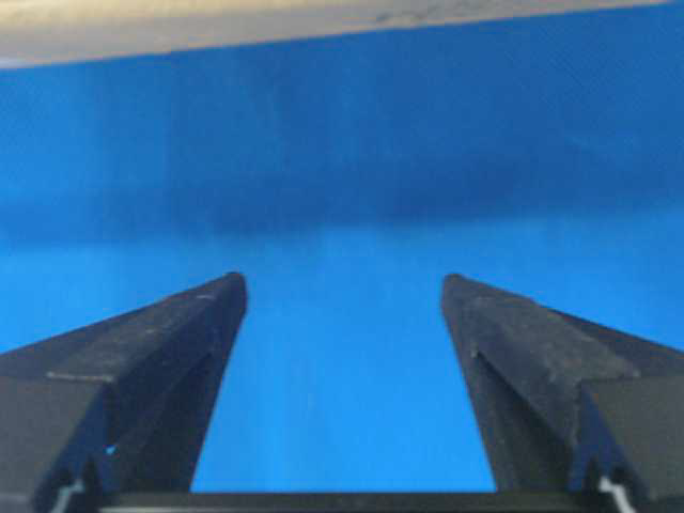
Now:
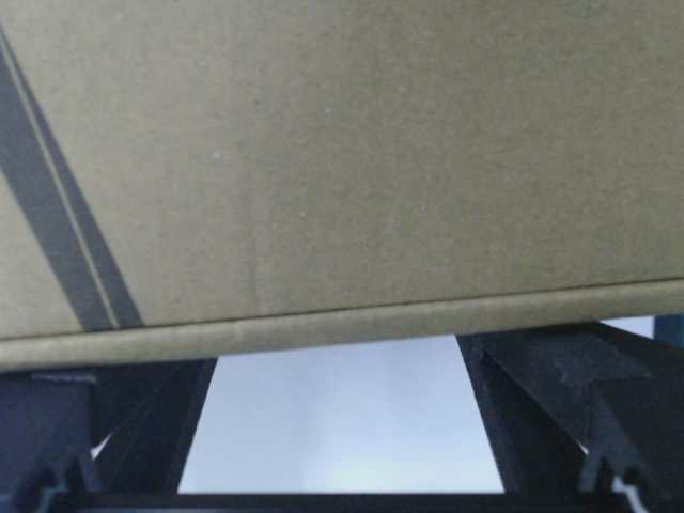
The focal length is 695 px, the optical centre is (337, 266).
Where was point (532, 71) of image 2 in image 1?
out of view
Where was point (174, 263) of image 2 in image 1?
out of view
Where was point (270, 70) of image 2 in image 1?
out of view
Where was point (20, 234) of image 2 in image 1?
out of view
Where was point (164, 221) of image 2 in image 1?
out of view
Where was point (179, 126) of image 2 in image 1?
out of view
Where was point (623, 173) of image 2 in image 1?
out of view
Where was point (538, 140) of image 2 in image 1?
out of view
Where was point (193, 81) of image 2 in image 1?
out of view
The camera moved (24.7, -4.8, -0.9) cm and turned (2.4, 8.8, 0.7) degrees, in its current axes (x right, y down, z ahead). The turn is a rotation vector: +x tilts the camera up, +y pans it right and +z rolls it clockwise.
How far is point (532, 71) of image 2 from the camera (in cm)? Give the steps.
Match in image 1: out of view, so can't triangulate
Depth ≈ 8.2 cm
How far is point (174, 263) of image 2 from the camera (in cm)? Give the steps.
Match in image 1: out of view, so can't triangulate
Depth ≈ 9.0 cm
